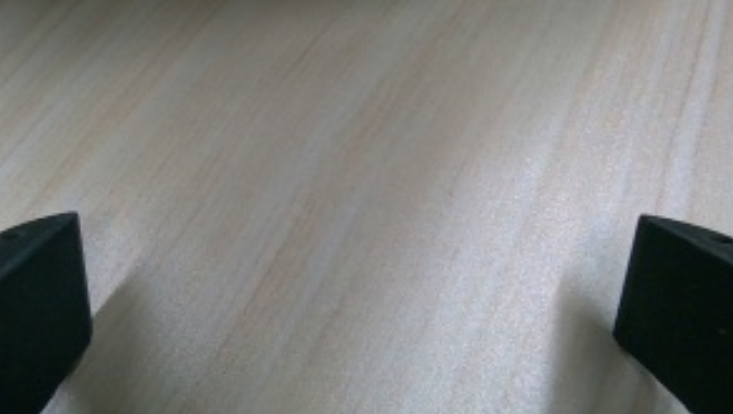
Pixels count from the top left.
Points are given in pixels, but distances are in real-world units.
Checking: how far is pixel (154,99) from pixel (21,355)? A rough figure will do.
roughly 0.07 metres
How much distance separates the camera from pixel (357,372)? A rough figure will do.
roughly 0.10 metres
distance camera pixel (124,297)
A rough figure will do.
roughly 0.10 metres
Does pixel (593,390) lie beyond 0.13 metres of the camera?
nope
Could you estimate how far pixel (151,370) is from the camera? A rough figure will do.
roughly 0.09 metres
Give the 3D distance separating pixel (357,372) and pixel (593,390). A rough figure will do.
roughly 0.04 metres
Tell me whether pixel (21,355) is closer to the camera than pixel (154,99).
yep
